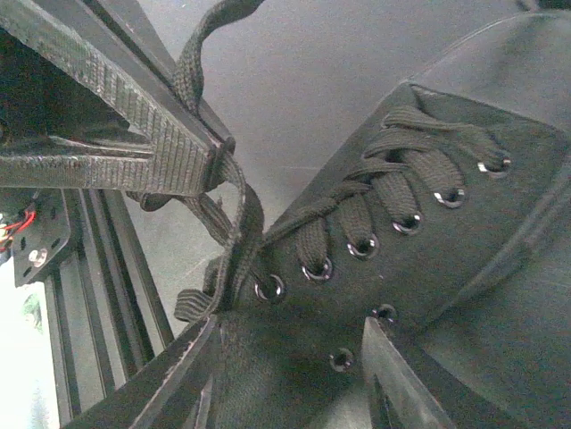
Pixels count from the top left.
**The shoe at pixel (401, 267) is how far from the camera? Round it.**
Maybe 0.11 meters.

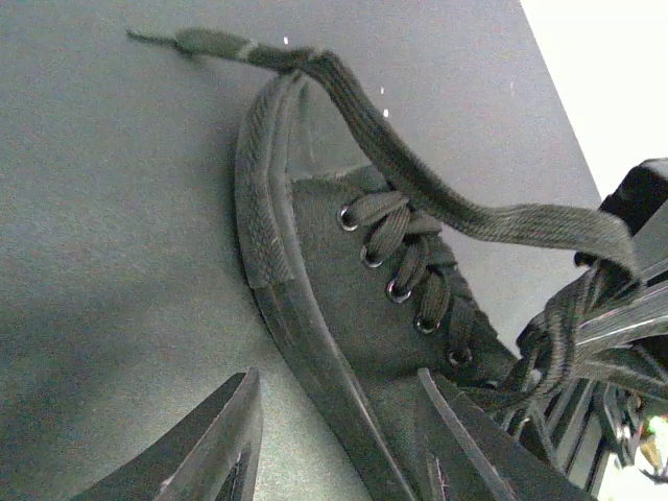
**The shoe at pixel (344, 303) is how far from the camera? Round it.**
Maybe 0.15 meters.

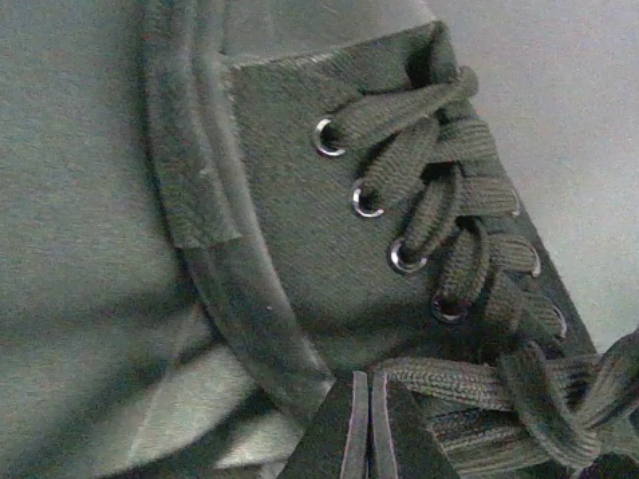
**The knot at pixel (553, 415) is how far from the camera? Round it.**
Maybe 0.10 meters.

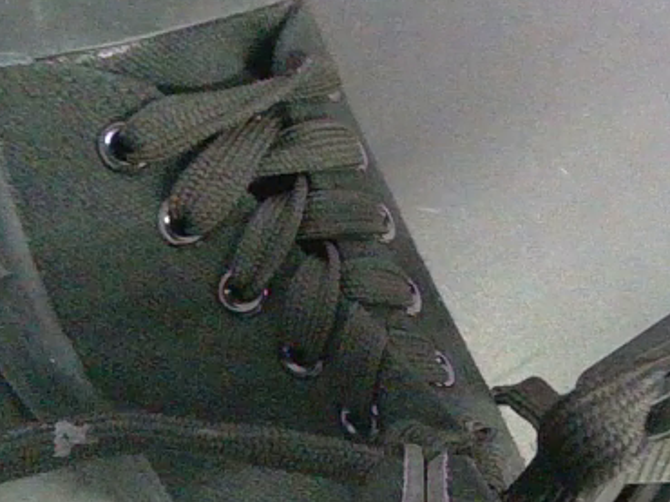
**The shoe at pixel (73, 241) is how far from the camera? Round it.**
Maybe 0.13 meters.

